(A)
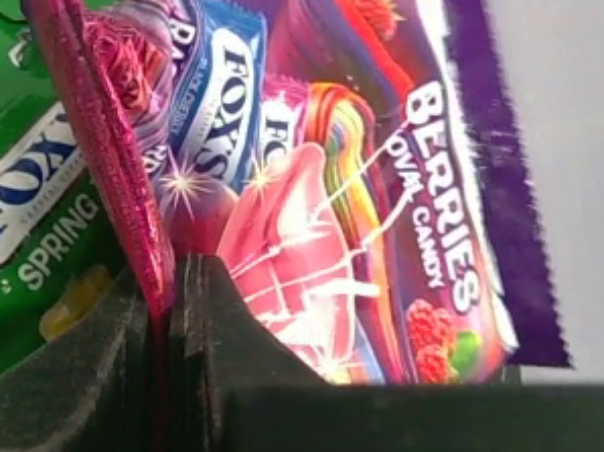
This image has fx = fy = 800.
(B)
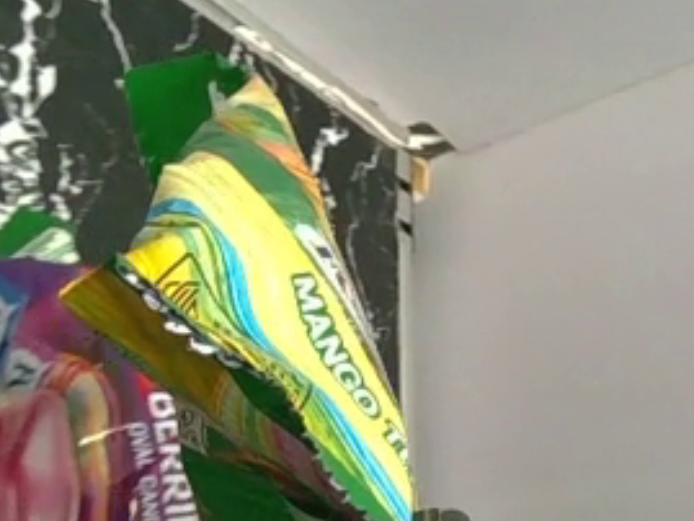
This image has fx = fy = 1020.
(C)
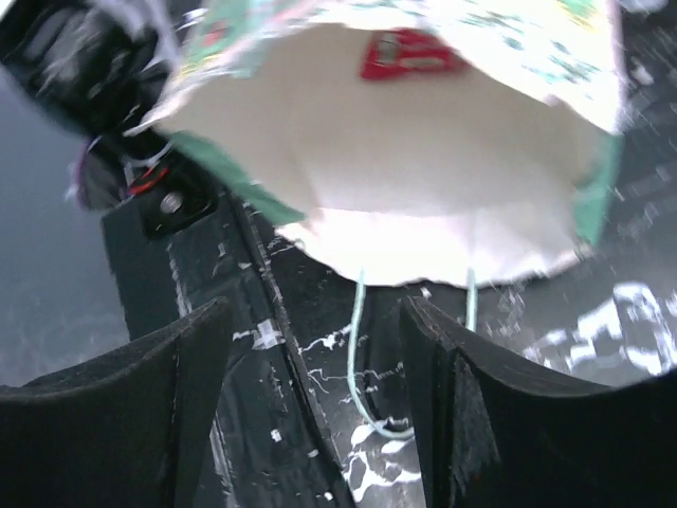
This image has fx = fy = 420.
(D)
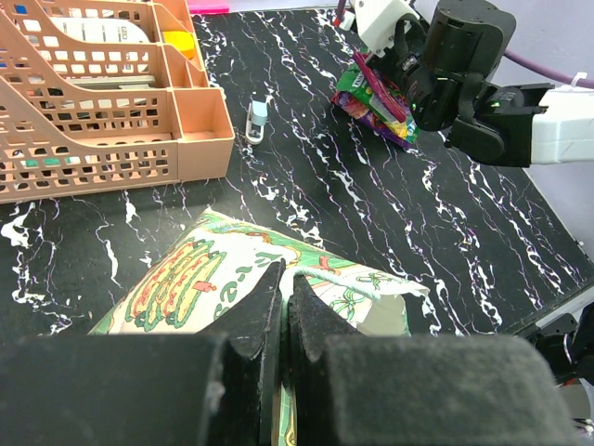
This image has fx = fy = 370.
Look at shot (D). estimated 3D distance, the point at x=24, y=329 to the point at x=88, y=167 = 192 millimetres
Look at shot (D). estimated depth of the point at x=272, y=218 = 515 millimetres
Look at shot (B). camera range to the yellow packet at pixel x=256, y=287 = 128 millimetres
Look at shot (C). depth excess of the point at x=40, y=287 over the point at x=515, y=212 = 104 millimetres
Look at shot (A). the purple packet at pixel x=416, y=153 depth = 181 millimetres
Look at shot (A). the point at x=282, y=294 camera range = 153 millimetres
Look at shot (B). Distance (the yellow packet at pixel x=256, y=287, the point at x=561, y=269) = 479 millimetres
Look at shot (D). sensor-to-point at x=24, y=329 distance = 378 millimetres
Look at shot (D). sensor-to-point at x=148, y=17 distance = 518 millimetres
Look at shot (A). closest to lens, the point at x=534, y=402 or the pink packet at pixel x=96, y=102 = The point at x=534, y=402
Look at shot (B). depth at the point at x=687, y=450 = 487 millimetres
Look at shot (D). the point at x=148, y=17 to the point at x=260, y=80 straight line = 192 millimetres
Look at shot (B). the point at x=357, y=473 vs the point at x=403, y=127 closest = The point at x=357, y=473
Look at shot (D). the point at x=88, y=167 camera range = 437 millimetres
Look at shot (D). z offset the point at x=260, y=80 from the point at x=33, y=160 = 241 millimetres
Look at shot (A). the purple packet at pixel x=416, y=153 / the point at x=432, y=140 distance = 7 millimetres
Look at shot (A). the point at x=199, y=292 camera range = 118 millimetres
